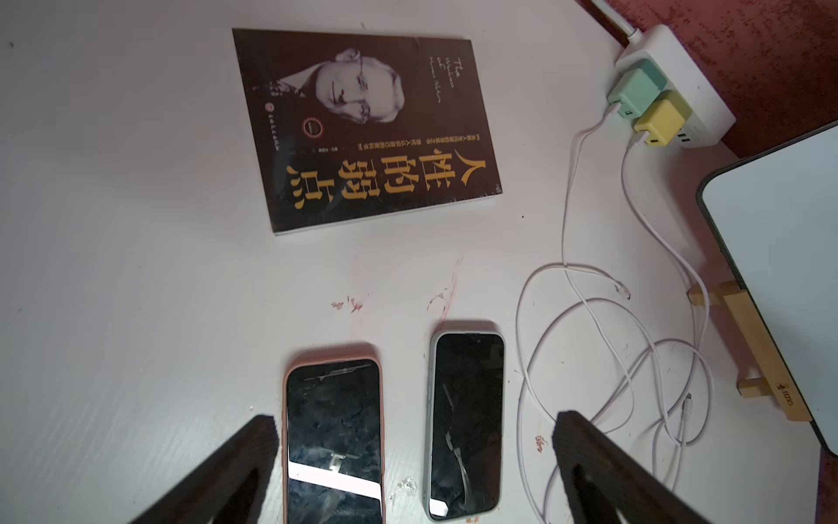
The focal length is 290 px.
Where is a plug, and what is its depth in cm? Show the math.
Position in the image: (664, 117)
Endpoints: (650, 107), (677, 132)
Size in the image = sqrt((677 - 650)^2 + (132 - 107)^2) = 37 px
Actual size ≈ 4.6 cm
Distance from the camera = focal length * actual size / size in the image = 290 * 4.6 / 37 = 36.1 cm
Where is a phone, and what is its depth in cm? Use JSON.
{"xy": [467, 355], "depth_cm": 27.2}
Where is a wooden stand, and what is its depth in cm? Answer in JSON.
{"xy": [752, 388], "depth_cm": 40.4}
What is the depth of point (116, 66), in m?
0.205
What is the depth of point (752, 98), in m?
0.397
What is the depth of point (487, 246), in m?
0.296
